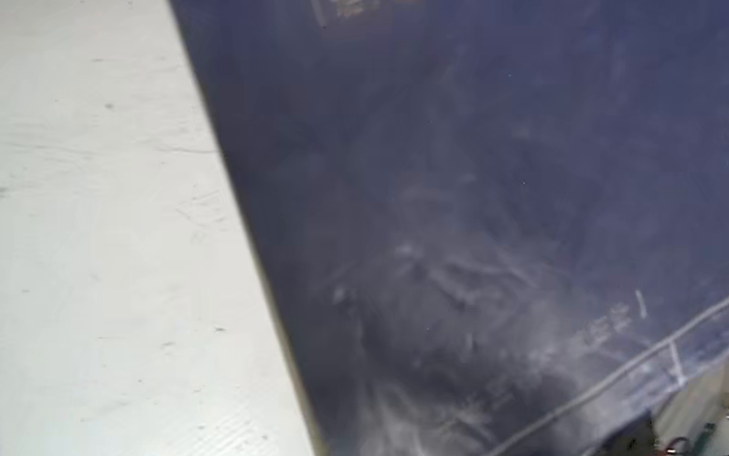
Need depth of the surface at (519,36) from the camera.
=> Approx. 91 millimeters.
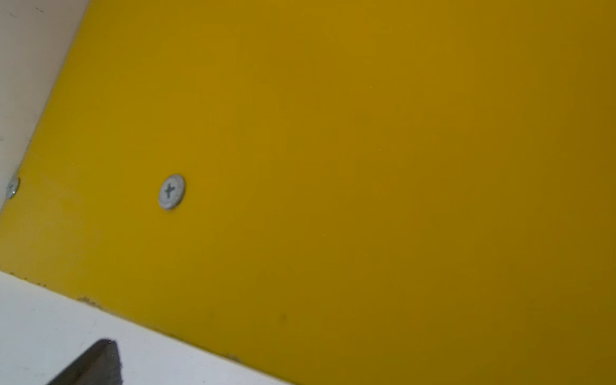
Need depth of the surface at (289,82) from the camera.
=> Approx. 101 millimeters.
